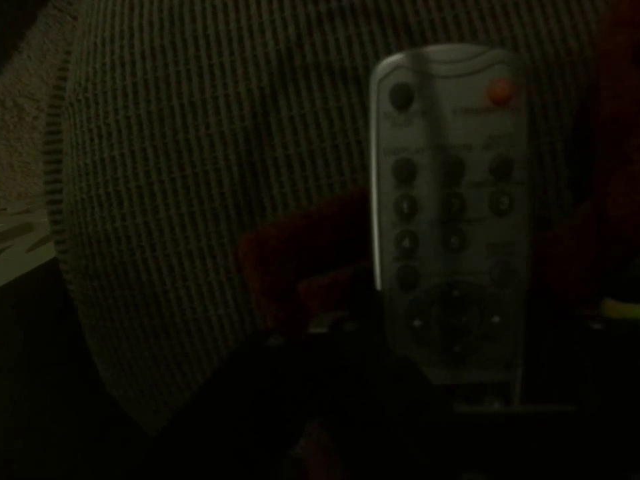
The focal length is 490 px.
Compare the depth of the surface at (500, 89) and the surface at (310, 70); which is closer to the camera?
surface at (500, 89)
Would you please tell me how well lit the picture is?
It is very dim, with much of the lower part nearly black.
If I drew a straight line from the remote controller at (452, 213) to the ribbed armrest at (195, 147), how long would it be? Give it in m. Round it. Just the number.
0.12
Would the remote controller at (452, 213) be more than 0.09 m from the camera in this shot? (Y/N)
Y
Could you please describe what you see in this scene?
A silvery-grey remote control with dark round buttons and one orange-red button is held upright in front of ribbed, corded upholstery. Dark red material shows behind it and at the right side. The bottom of the view is mostly taken up by dark shapes that are hard to make out.
